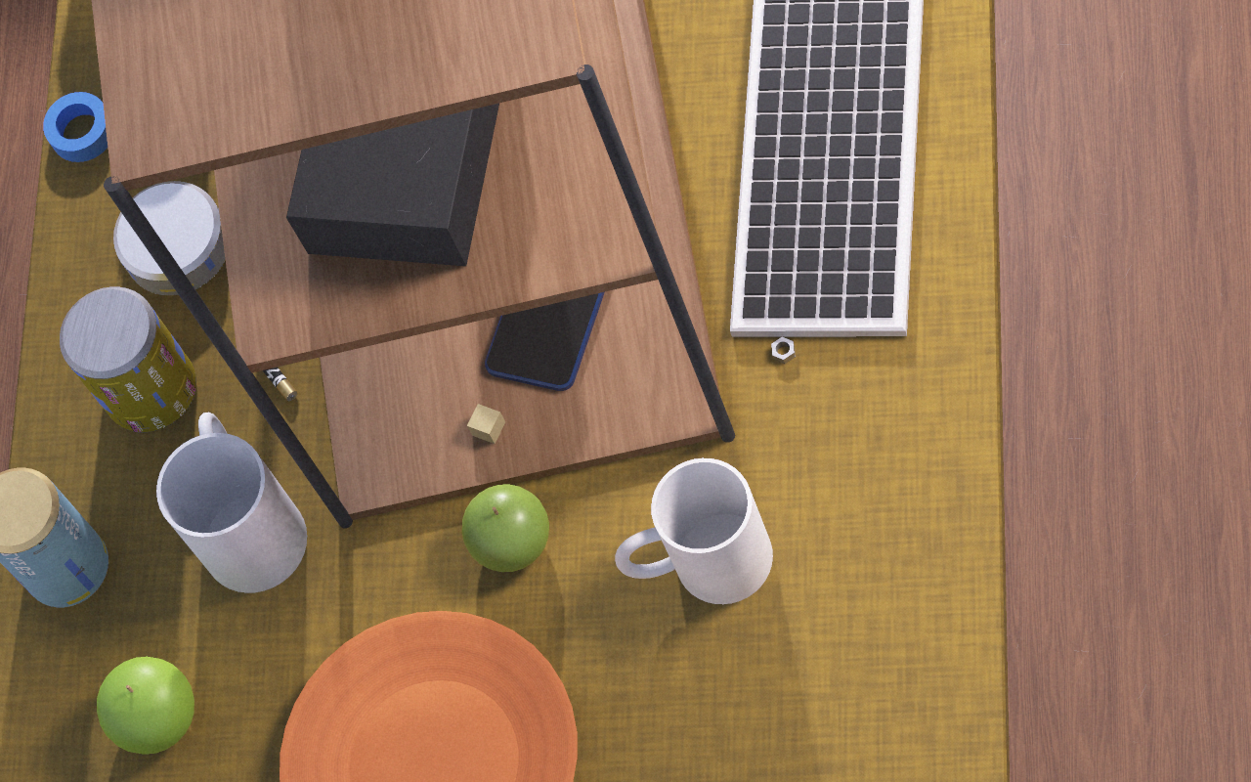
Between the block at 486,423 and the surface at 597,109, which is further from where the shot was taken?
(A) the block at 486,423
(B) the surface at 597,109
A
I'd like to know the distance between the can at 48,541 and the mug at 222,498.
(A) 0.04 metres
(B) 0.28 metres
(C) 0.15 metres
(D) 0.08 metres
C
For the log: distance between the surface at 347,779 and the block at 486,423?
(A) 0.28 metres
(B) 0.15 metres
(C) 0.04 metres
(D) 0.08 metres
A
